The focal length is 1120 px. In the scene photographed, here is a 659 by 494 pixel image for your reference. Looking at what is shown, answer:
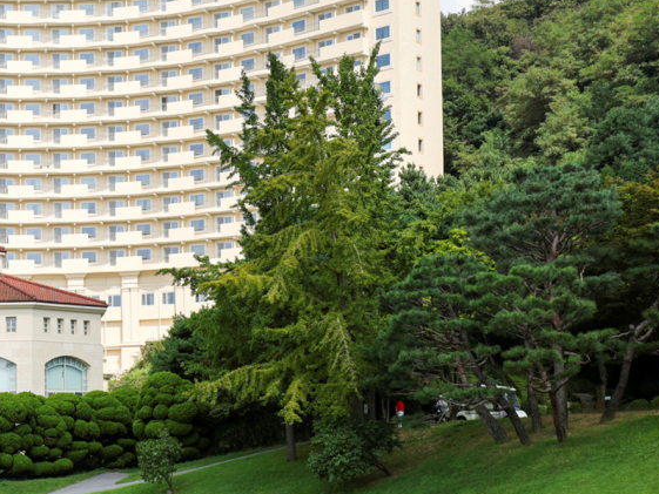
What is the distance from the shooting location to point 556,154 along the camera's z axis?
77976mm

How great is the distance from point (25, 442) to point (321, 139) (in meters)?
19.5

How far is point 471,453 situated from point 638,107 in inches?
1347

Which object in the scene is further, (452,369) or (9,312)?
(9,312)

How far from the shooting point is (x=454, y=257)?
36.0 metres

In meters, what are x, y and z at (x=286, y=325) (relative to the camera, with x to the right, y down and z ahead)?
(-1.65, 2.93, 42.02)

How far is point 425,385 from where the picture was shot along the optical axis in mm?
37410

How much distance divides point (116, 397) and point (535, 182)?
24.5 m

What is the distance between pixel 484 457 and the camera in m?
38.1

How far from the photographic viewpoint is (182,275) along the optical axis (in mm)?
44580

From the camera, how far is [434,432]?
44052 mm

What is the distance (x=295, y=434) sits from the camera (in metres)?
52.2

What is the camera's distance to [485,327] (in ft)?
116

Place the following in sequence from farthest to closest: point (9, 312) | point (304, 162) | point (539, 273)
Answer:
point (9, 312)
point (304, 162)
point (539, 273)

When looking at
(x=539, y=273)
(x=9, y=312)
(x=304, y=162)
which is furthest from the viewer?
(x=9, y=312)

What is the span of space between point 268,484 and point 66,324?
1029 inches

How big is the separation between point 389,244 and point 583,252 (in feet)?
23.1

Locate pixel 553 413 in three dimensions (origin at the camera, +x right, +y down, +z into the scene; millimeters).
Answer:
(7037, 5316, 37329)

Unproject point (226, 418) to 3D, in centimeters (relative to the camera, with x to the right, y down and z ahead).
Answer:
(-493, 816, 5332)

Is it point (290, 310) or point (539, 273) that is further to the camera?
point (290, 310)

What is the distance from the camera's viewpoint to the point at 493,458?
37.7 metres

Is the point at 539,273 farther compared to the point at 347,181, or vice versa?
the point at 347,181

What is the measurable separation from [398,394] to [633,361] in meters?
9.87
